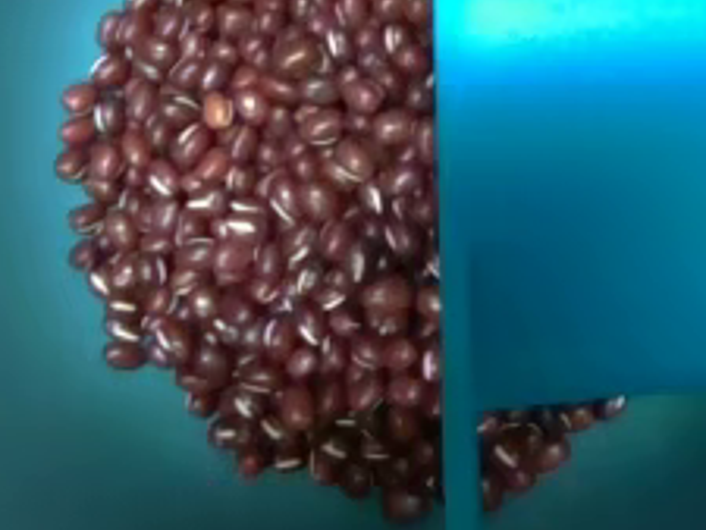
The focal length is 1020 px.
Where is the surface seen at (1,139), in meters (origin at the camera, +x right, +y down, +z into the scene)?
(-0.061, -0.022, 0.190)

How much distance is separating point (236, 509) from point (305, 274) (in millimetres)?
42

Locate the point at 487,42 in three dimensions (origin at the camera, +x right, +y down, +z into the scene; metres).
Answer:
(0.012, -0.020, 0.089)

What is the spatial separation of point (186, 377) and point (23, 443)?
31mm

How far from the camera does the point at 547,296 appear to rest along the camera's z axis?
0.098 metres

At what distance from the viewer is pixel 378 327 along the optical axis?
6.99 inches

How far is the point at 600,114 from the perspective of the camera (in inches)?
3.54

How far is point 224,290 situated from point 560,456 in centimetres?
6.7

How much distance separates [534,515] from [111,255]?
90mm

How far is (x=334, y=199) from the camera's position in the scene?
17.9 cm

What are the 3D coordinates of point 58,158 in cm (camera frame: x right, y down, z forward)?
(-5.4, -2.0, 19.8)

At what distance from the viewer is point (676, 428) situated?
6.68 inches

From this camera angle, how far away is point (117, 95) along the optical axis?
0.198 meters

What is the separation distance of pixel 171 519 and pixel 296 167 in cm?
6.2

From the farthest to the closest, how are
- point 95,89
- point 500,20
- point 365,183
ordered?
point 95,89 > point 365,183 > point 500,20

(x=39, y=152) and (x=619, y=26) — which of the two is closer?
(x=619, y=26)

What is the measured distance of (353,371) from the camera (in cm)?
18.0

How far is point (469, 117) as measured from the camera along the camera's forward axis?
0.294ft

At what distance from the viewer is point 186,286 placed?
18.8 cm

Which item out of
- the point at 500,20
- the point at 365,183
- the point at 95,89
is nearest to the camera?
the point at 500,20

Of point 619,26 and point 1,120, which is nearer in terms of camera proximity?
point 619,26

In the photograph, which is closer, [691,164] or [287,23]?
[691,164]
